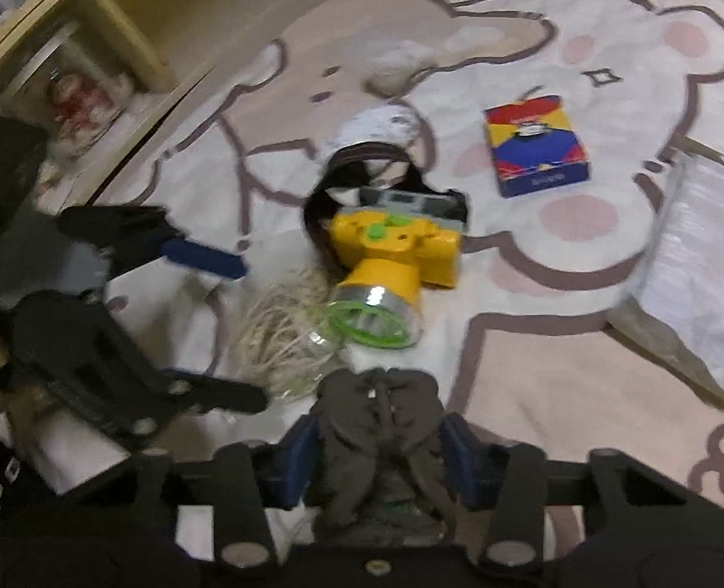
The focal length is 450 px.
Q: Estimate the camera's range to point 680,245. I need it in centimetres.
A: Maybe 18.5 centimetres.
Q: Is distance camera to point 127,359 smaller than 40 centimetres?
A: yep
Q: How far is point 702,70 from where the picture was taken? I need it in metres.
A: Its depth is about 0.252 metres.
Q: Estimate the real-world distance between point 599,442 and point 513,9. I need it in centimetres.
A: approx 43.7 centimetres
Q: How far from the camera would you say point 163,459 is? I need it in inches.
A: 3.3 inches or so.
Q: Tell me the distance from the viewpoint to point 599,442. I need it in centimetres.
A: I'd say 17.4 centimetres.
